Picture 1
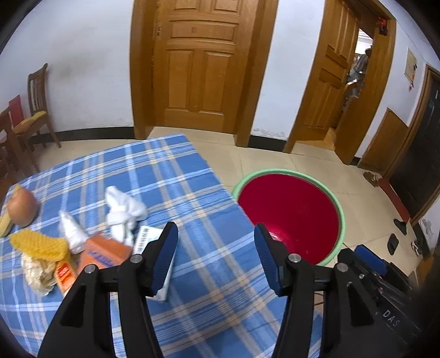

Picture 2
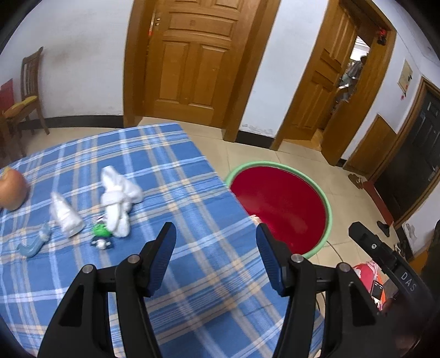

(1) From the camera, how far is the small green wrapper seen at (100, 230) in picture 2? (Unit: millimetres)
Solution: Roughly 163 mm.
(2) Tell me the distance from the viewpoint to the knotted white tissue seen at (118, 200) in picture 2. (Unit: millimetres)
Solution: Roughly 176 mm.
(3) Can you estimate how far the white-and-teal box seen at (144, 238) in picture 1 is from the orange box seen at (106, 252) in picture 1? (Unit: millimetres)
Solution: Roughly 62 mm.
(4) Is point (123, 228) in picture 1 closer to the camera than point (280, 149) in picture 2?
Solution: Yes.
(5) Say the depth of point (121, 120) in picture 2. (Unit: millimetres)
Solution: Roughly 1206 mm.
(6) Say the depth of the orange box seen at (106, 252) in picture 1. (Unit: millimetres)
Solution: Roughly 126 mm.
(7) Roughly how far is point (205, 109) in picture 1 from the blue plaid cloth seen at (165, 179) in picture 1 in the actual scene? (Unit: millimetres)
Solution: Roughly 1304 mm.
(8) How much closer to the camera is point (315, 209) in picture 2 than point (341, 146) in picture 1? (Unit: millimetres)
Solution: 1284 mm.
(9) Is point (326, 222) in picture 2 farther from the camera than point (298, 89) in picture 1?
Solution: No.
